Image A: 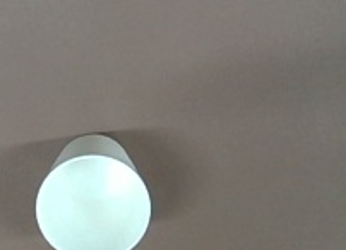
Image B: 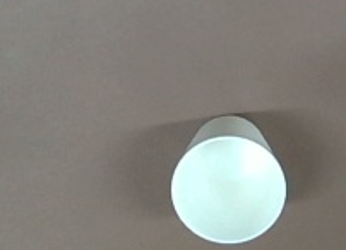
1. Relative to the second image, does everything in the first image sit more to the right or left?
Left.
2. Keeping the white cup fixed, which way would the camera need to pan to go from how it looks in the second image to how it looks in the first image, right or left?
Right.
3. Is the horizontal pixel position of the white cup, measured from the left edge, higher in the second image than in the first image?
Yes.
